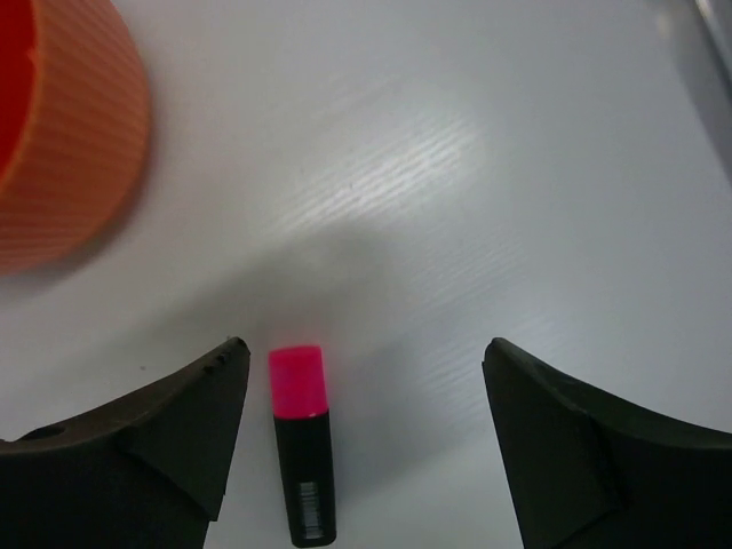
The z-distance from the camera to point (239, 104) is 21.3 centimeters.
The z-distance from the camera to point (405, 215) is 22.2 centimeters.
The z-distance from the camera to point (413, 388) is 23.1 centimeters.
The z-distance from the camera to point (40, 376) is 22.0 centimeters.
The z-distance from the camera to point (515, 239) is 22.6 centimeters.
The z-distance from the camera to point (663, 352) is 23.7 centimeters.
